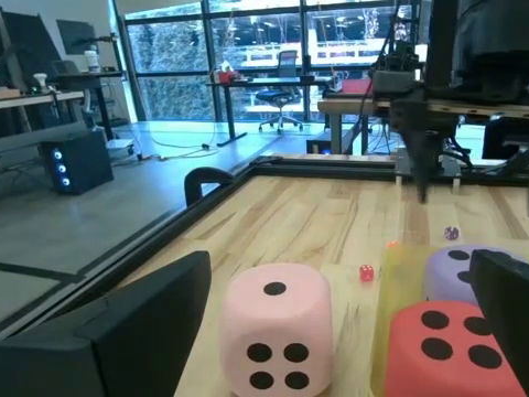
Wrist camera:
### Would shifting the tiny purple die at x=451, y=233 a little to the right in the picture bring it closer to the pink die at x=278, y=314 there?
no

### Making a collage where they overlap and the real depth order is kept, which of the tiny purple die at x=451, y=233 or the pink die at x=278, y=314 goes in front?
the pink die

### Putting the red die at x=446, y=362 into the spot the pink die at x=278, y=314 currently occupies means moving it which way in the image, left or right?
left

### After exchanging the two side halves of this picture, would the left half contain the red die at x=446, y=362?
yes

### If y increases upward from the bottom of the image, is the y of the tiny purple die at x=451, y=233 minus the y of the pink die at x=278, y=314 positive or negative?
positive

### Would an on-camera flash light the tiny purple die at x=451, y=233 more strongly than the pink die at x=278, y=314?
no

